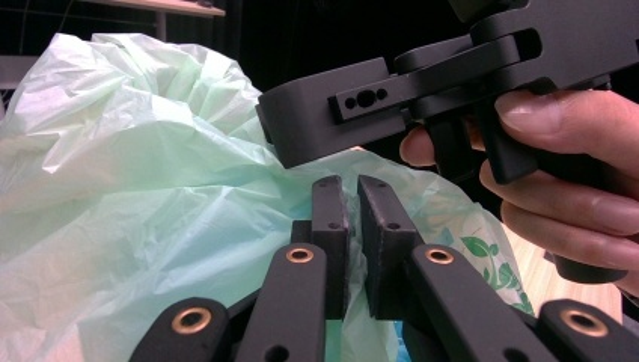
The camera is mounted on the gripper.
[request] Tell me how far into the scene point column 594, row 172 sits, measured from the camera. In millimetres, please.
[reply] 125mm.
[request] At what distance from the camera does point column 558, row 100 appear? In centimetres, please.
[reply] 9.8cm.
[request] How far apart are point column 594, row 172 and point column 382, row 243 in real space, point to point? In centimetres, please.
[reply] 10.5cm.
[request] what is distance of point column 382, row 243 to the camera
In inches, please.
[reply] 3.0in.
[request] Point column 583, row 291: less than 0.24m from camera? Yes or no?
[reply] No.
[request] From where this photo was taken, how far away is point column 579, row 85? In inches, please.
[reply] 3.9in.
